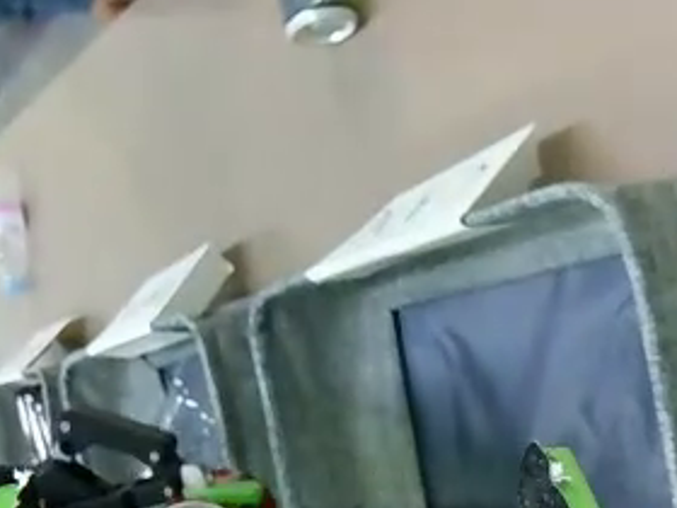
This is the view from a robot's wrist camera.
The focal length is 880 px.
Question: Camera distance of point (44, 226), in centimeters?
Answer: 107.6 centimeters

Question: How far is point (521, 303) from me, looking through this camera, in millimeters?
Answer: 521 millimeters

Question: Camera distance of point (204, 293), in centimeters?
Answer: 71.3 centimeters

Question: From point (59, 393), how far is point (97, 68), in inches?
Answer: 14.0 inches

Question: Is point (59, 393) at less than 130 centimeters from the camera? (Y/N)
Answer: Y

